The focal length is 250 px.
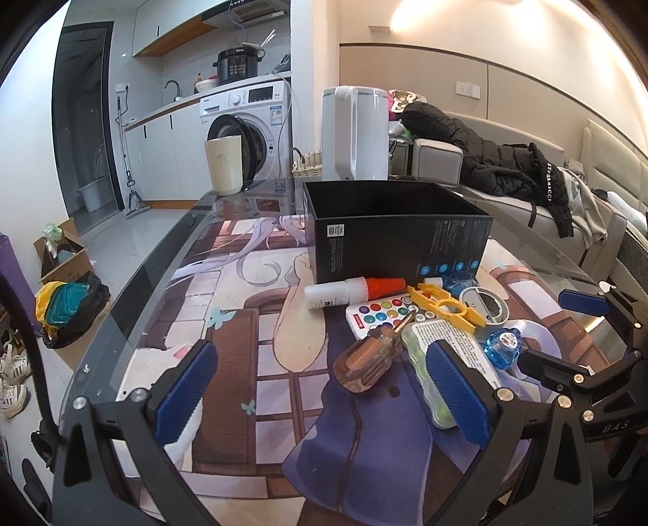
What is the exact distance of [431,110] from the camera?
944 millimetres

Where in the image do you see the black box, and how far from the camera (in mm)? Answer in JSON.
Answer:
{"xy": [397, 230], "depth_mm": 191}

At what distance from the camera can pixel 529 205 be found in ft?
2.67

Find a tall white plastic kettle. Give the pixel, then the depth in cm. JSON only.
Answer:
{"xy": [354, 133], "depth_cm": 38.7}

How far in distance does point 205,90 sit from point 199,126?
10.27 inches

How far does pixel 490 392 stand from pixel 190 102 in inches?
75.37

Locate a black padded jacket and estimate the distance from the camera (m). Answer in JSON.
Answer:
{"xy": [485, 162], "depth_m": 0.944}

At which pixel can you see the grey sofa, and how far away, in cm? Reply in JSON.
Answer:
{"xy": [523, 210], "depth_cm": 79.7}

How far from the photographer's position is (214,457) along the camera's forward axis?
9.9 cm

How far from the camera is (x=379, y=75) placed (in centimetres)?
126.0

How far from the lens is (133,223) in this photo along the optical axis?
1.64m

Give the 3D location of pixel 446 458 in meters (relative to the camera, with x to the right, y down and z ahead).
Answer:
(0.069, 0.106, 0.096)

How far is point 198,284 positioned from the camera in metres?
0.23

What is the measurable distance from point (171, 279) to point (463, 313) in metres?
0.28

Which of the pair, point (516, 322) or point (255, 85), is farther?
point (255, 85)

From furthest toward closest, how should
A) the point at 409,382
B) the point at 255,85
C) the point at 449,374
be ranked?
the point at 255,85 → the point at 409,382 → the point at 449,374

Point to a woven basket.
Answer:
(306, 163)

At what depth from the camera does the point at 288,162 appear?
1.24 m

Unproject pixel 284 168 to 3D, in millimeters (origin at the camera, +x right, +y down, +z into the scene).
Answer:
(-209, -547, 1258)

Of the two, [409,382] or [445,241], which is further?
[445,241]

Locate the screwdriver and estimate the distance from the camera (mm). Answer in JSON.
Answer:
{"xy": [363, 359], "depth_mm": 132}

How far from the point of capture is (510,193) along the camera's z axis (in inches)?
33.71

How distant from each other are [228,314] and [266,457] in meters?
0.12
